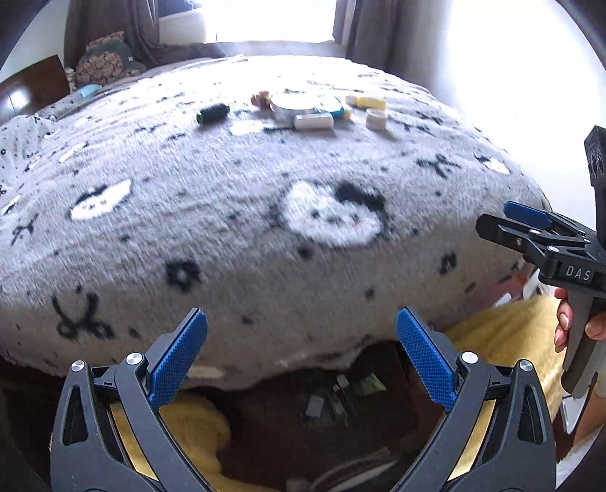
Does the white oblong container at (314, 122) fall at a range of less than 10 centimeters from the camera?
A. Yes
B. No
B

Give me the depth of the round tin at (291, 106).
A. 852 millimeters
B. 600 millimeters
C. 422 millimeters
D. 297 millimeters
D

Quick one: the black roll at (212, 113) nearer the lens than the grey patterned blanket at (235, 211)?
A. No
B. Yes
A

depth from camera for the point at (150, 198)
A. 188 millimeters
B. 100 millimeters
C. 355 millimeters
A

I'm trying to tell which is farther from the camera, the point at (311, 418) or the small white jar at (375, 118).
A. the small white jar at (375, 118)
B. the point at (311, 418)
B

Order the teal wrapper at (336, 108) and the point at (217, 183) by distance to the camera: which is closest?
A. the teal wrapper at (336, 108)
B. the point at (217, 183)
B

